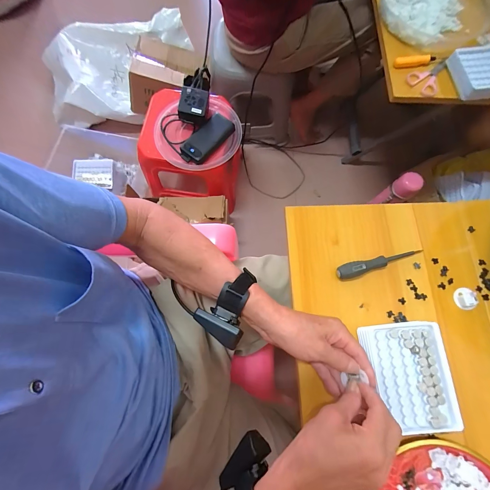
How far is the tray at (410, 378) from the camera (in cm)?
35.8
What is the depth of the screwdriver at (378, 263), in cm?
39.7
